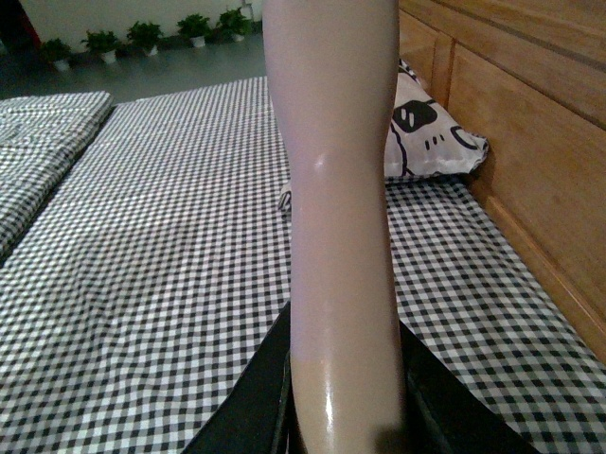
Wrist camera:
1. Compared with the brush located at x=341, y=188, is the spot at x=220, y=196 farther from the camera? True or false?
true
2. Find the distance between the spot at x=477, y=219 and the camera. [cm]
That's 71.0 centimeters.
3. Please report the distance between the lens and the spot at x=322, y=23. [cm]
Roughly 10.0 centimeters from the viewpoint.
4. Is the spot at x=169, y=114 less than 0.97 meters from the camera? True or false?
false
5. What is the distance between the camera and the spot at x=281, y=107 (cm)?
The spot at x=281, y=107 sits about 10.5 centimeters away.
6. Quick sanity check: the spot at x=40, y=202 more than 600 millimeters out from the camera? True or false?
true
